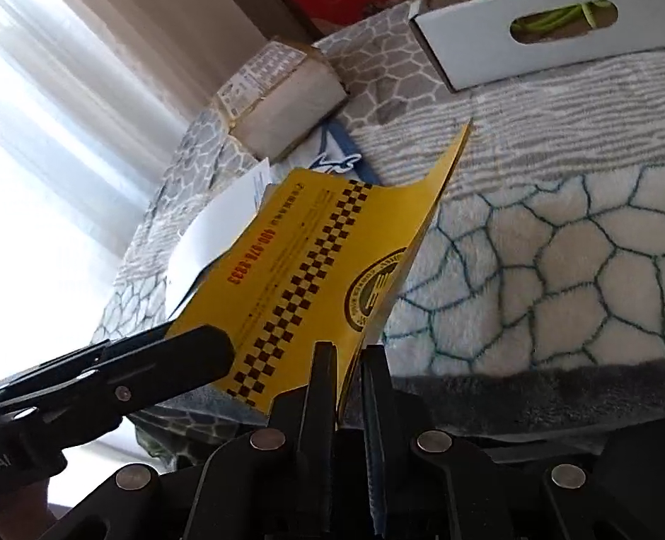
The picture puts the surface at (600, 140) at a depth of 185 millimetres.
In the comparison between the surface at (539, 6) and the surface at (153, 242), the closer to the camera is the surface at (539, 6).
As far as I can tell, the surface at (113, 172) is 640 millimetres from the camera.
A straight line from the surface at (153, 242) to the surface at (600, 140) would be 416 millimetres long.
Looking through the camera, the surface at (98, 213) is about 642 millimetres away.
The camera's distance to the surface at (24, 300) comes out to 582 millimetres.
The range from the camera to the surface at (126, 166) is 652 millimetres.
